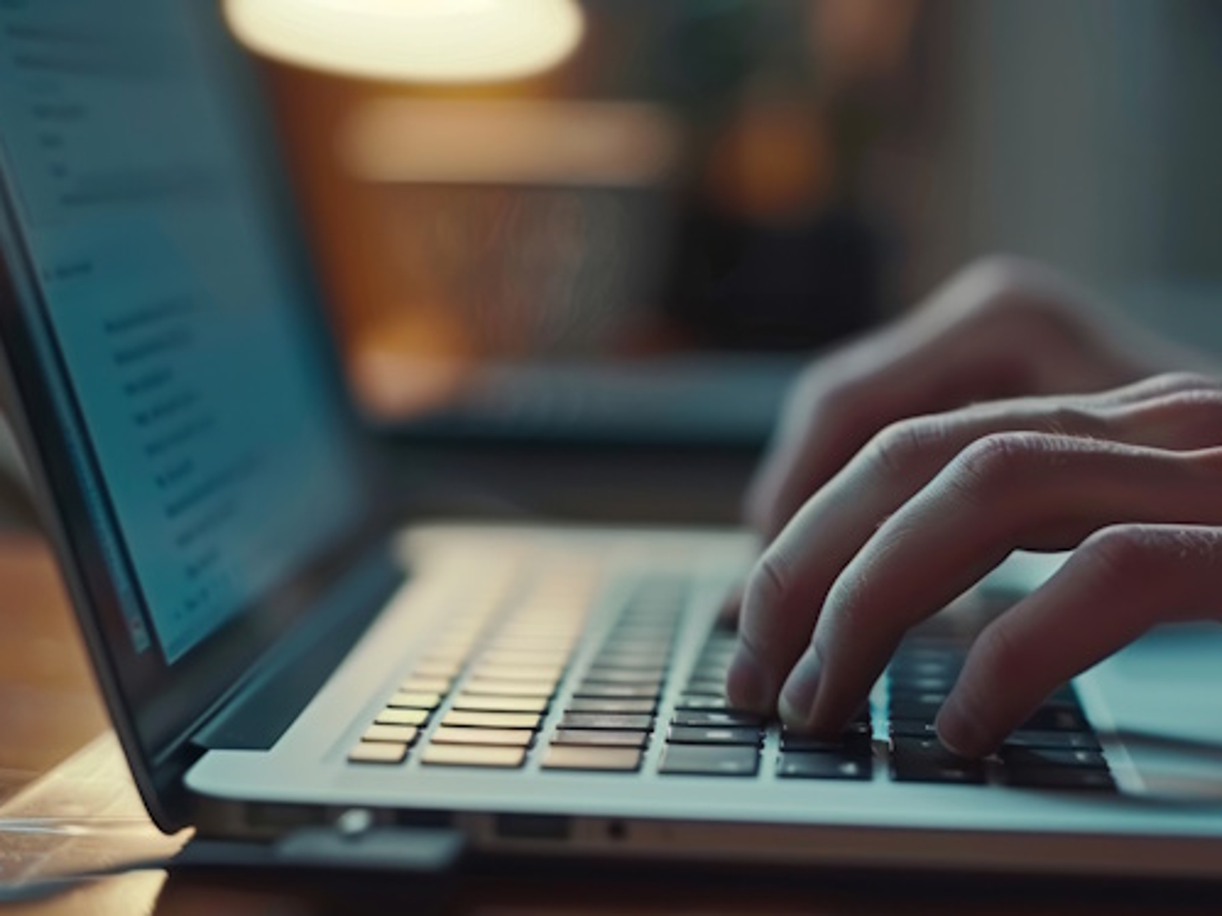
Q1. Please estimate the real-world length of the keyboard key at 1061,780, taking its longest visible dimension. (Unit: centimetres)
A1. 1.6

